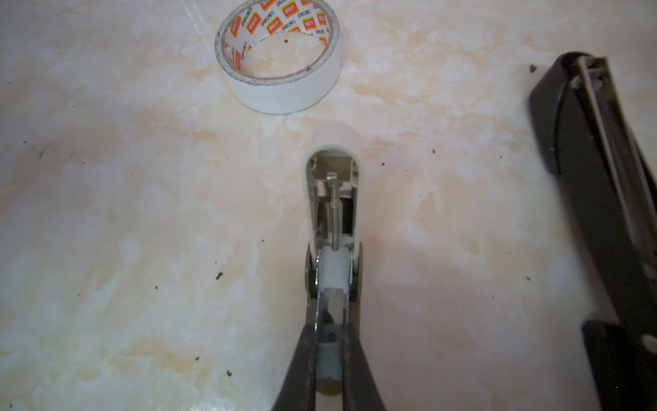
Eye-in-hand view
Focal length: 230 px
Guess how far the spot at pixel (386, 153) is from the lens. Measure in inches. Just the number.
6.0

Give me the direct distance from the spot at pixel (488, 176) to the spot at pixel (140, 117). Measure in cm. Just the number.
25.3

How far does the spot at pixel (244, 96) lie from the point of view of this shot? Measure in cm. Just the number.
16.3

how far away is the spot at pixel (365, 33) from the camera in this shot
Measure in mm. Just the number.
190

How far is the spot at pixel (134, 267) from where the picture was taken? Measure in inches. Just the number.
5.5

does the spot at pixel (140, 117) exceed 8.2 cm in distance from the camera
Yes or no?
yes

